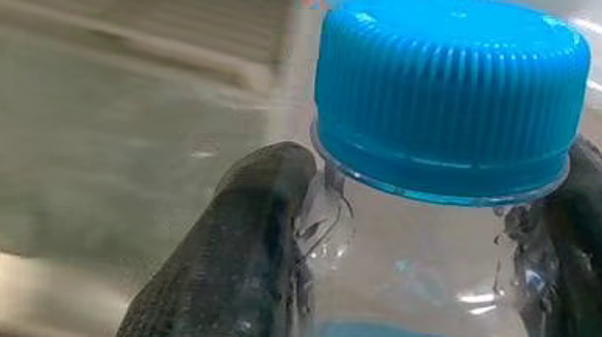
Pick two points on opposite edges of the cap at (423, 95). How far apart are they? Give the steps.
Physical span ≈ 3.1 cm
Endpoints: (314, 79), (579, 118)
Span in the image = √((579 − 314)² + (118 − 79)²) = 268 px
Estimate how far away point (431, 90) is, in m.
0.064
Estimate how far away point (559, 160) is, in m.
0.071
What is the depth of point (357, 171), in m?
0.073
